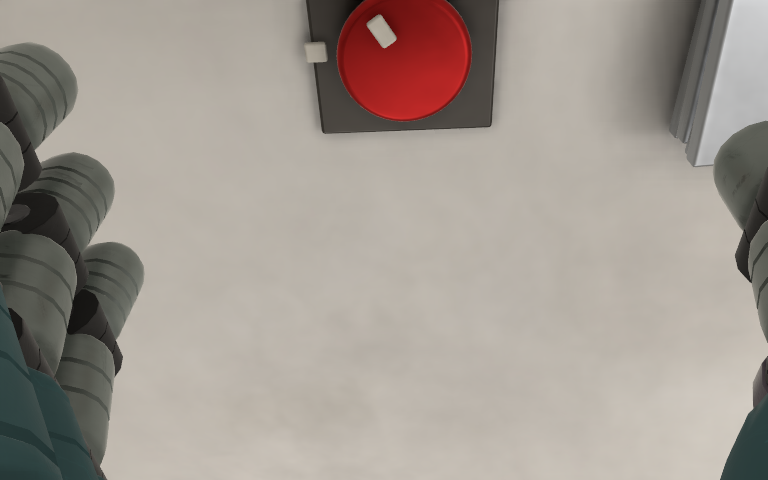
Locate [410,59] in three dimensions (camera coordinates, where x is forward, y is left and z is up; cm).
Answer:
(28.2, -1.2, 8.4)

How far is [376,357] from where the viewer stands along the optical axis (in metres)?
0.440

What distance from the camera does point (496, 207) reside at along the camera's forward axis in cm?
36.1

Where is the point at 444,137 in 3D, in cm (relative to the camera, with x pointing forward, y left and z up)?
(33.4, -3.3, 5.7)

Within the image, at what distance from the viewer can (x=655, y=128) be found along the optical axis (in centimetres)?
32.9

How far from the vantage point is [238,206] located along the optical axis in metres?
0.363

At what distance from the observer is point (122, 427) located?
0.493 metres

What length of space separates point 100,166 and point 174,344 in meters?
0.258

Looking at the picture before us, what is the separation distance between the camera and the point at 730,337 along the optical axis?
423 mm

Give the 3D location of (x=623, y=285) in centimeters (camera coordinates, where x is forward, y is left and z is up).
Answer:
(39.6, -15.7, -3.0)

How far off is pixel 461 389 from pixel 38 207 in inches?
13.80

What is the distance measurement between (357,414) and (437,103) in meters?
0.280

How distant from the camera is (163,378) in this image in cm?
45.6

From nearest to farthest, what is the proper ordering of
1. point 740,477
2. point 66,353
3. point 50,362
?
point 740,477 → point 50,362 → point 66,353

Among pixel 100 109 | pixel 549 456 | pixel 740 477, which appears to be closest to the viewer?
pixel 740 477

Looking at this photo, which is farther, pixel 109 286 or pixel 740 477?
pixel 109 286

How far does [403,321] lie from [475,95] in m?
0.171

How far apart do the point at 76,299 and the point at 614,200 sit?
0.949ft

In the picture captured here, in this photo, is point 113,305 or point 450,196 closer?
point 113,305

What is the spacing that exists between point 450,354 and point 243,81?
0.782 ft

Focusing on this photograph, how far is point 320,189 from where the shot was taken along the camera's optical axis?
355 millimetres

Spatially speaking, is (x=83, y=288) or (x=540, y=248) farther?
(x=540, y=248)

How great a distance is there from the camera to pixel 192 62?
31.1 centimetres
